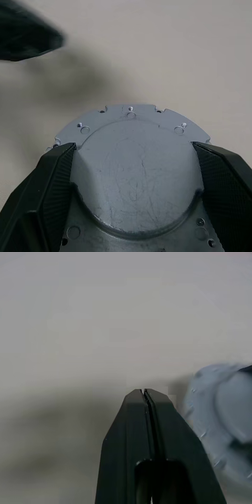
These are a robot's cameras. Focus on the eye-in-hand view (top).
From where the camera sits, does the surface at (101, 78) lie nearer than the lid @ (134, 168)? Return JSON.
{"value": false}
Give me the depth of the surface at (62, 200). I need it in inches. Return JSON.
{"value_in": 3}
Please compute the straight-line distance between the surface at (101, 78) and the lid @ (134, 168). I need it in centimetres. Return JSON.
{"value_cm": 9}
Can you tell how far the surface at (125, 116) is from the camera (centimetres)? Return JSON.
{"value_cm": 11}
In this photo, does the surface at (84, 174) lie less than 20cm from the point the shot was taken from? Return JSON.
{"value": true}
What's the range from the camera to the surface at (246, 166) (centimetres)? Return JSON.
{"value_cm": 7}
